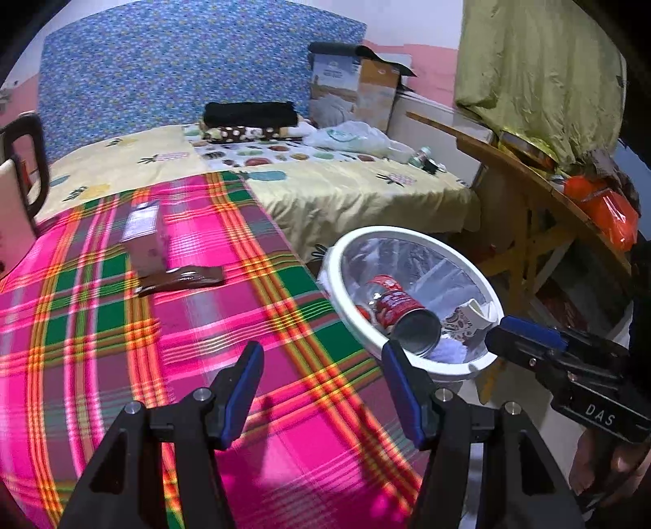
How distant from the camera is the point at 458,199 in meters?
0.881

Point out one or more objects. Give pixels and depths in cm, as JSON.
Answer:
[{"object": "paper cup", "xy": [468, 318], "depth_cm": 25.3}, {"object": "white bin", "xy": [435, 270], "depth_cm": 37.7}, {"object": "brown wrapper", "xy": [181, 281], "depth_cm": 21.0}, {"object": "small pink carton", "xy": [143, 240], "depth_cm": 18.5}, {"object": "plaid-covered table", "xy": [122, 346], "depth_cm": 15.5}]

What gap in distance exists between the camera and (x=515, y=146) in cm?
48.4

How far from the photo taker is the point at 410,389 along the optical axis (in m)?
0.079

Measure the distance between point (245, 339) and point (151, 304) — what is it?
0.322ft

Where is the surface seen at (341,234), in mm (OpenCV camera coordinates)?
(55, -129, 689)

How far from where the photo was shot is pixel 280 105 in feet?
3.036

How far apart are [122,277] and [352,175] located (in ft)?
2.363

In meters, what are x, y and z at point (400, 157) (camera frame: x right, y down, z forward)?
(0.386, -0.605, 1.086)

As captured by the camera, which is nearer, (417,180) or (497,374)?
(497,374)

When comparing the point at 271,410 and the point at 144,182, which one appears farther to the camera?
the point at 144,182

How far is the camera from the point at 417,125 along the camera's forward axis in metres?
1.108

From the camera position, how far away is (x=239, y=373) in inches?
3.48

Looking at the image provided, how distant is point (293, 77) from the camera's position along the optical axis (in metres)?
1.094

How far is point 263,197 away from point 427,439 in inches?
22.19

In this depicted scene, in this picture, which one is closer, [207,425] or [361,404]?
[207,425]

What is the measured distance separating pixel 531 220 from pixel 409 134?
37.18 inches

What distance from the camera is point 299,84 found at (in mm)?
1146
